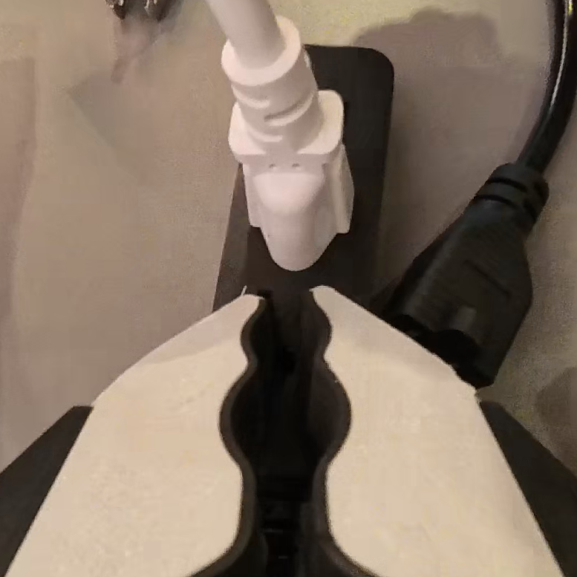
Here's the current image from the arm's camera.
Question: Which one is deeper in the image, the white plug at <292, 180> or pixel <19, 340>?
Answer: Pixel <19, 340> is the farther one.

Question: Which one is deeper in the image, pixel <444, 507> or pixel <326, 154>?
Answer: Pixel <326, 154> is the farther one.

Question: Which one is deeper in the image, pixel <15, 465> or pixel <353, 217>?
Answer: Pixel <353, 217> is the farther one.

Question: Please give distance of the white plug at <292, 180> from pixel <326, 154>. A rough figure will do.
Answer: The distance is about 1 cm.

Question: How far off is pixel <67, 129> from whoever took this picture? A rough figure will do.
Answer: That's 20 cm.

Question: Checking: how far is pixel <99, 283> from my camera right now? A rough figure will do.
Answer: The camera is 18 cm from pixel <99, 283>.

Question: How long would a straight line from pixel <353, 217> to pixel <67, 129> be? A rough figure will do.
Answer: Estimated: 11 cm.

